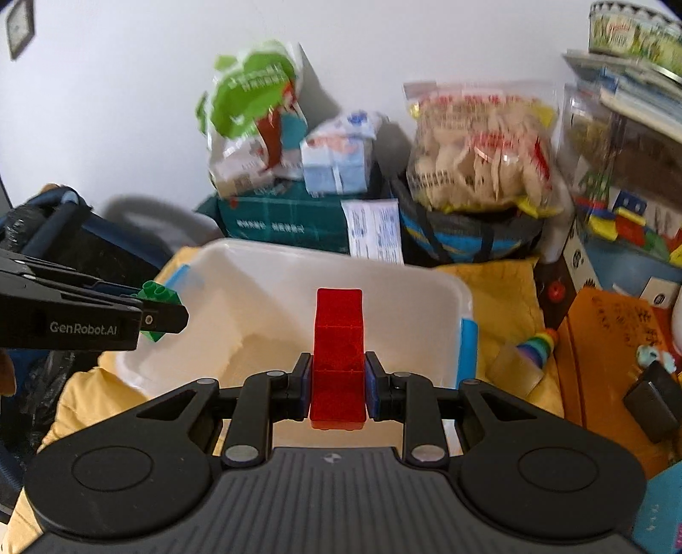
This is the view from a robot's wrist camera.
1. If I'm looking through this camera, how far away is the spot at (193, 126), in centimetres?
Roughly 65.9 cm
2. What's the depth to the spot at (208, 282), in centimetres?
Roughly 32.6 cm
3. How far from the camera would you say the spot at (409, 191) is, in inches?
Roughly 18.0 in
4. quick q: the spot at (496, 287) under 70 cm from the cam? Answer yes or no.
Yes
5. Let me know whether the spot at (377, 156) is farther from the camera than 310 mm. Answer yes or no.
Yes
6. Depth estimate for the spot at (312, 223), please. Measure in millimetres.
Roughly 516 mm
